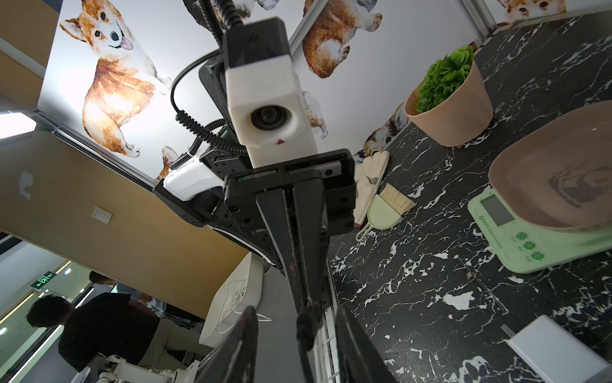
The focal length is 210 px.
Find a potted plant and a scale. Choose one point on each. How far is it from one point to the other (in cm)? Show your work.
Potted plant: at (449, 108), depth ≈ 40.4 cm
Scale: at (530, 248), depth ≈ 27.5 cm
Offset across the image ≈ 21.6 cm
Depth offset = 40.4 - 27.5 = 12.9 cm
Straight-line distance = √(offset across the image² + depth offset²) = √(21.6² + 12.9²) = 25.2 cm
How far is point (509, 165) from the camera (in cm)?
31.1
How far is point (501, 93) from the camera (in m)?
0.456
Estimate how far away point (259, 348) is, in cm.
7.5
